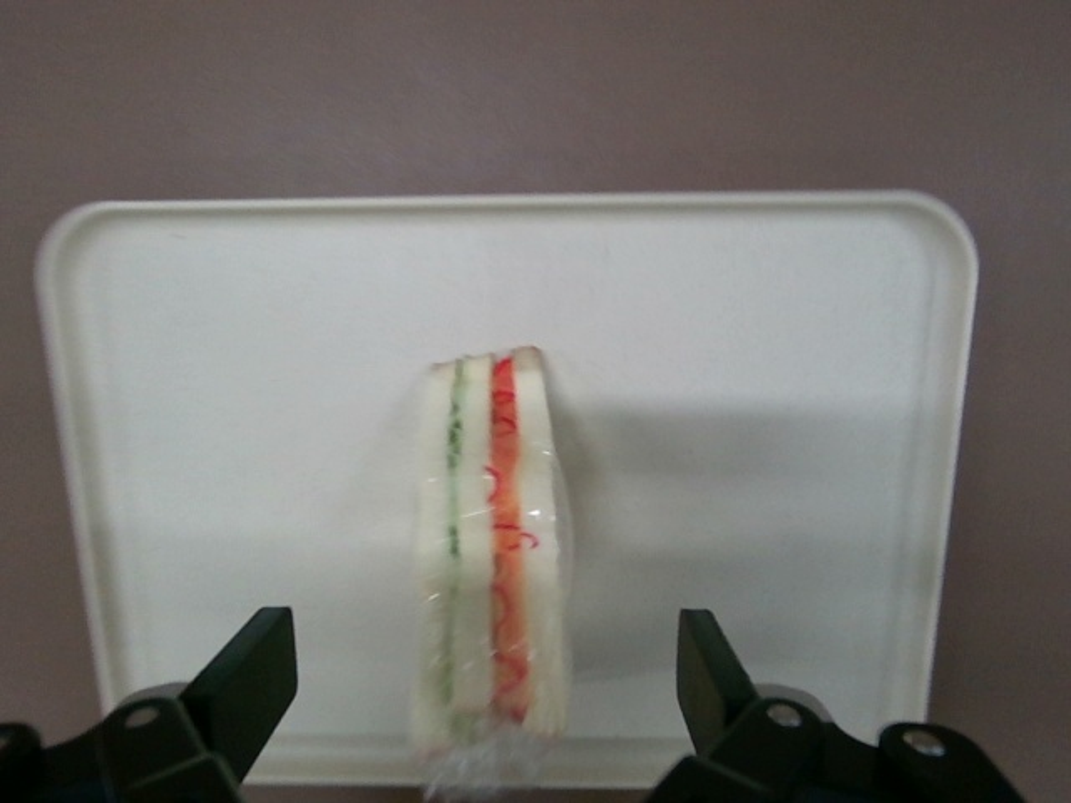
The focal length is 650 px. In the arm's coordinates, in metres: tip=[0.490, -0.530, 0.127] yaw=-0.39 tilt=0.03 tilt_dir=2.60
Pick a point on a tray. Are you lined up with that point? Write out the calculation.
Tray: pixel (757, 352)
Spot straight below the gripper: (508, 538)
Gap right in the picture ~ 0.100 m
Gap up in the picture ~ 0.057 m
Picture right, in the arm's axes = (cos(yaw), sin(yaw)) = (cos(-0.39), sin(-0.39)) = (0.925, -0.380)
Picture up, in the arm's axes = (-sin(yaw), cos(yaw)) = (0.380, 0.925)
Move = gap right * picture right + gap up * picture up = 0.100 * (0.925, -0.380) + 0.057 * (0.380, 0.925) = (0.114, 0.015) m
Target = tip + move = (0.490, -0.530) + (0.114, 0.015) = (0.604, -0.515) m
Distance to move = sqrt(0.114**2 + 0.015**2) = 0.115 m
Lined up (within 0.02 m)? 0.115 >= 0.02, so no
